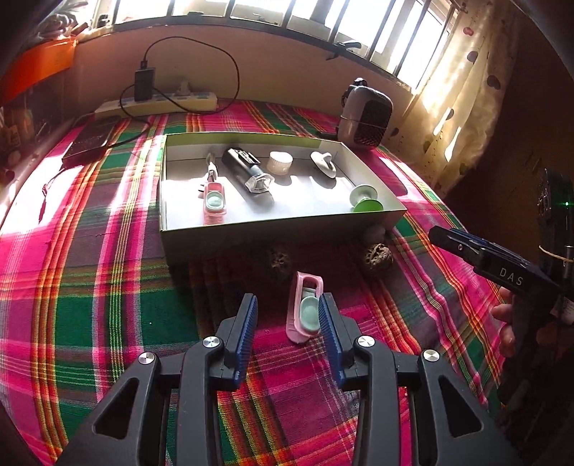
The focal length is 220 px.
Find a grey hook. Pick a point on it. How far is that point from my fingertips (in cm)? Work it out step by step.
Where the fingertips would meet: pixel (286, 300), depth ~ 13.1 cm
Grey hook: pixel (324, 164), depth ~ 26.2 cm
Forward = object depth - fingertip depth = 26.2 - 13.1 = 13.1 cm
Right of the fingertips ~ 4.6 cm
Down from the fingertips ~ -13.4 cm
Straight-line distance = sqrt(forward**2 + right**2 + down**2) = sqrt(13.1**2 + 4.6**2 + (-13.4)**2) = 19.3 cm
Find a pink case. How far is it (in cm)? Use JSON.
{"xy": [214, 203], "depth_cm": 15.9}
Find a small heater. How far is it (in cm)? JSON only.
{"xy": [364, 122], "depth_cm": 34.8}
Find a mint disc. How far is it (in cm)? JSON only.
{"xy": [304, 308], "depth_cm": 12.8}
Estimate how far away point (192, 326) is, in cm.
12.0
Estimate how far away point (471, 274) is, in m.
0.25
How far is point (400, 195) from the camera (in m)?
0.33
